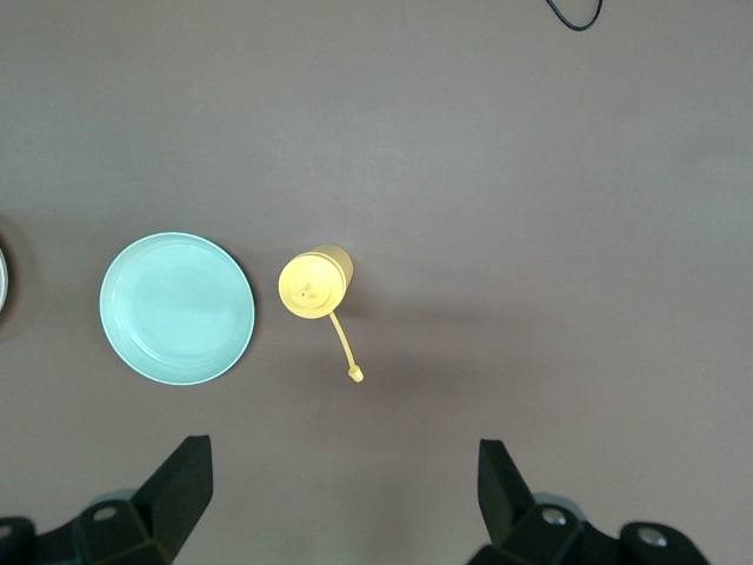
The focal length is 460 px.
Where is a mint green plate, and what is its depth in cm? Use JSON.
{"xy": [177, 299], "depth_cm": 59.2}
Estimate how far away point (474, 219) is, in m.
0.59
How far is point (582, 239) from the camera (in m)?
0.59
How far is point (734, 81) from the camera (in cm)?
56.4
